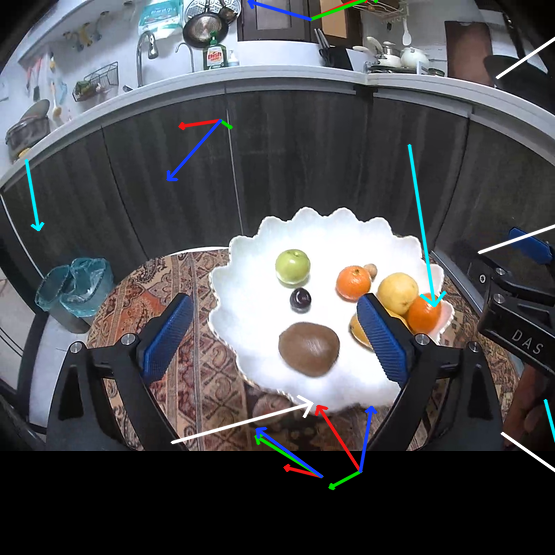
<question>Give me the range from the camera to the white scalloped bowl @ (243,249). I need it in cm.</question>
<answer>approx. 28.1 cm</answer>
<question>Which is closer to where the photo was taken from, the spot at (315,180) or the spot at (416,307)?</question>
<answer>the spot at (416,307)</answer>
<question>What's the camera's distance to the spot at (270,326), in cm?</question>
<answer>approx. 24.0 cm</answer>
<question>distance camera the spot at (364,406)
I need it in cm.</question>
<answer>approx. 12.0 cm</answer>
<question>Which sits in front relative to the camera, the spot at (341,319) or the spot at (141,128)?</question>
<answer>the spot at (341,319)</answer>
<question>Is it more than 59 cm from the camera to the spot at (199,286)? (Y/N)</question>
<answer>N</answer>
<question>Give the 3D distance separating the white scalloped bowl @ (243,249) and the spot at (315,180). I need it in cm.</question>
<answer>approx. 49.2 cm</answer>
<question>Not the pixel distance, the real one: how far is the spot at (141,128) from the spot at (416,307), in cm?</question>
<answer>approx. 72.2 cm</answer>
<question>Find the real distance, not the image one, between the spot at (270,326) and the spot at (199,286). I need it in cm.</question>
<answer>approx. 12.8 cm</answer>
